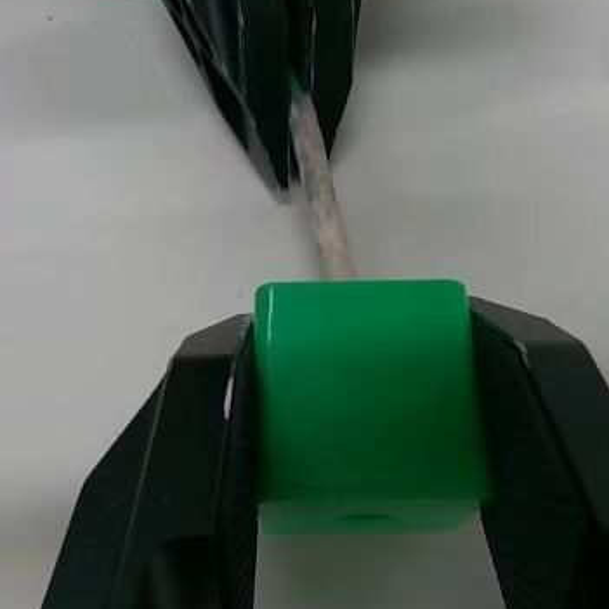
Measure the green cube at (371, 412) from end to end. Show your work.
Real span ≈ 3.3 cm
Endpoints: (367, 281), (375, 531)
Apparent span = sqrt((375 - 367)^2 + (531 - 281)^2) = 250 px
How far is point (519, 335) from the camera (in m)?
0.078
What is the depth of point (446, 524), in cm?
9.1
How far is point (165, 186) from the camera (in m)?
0.121
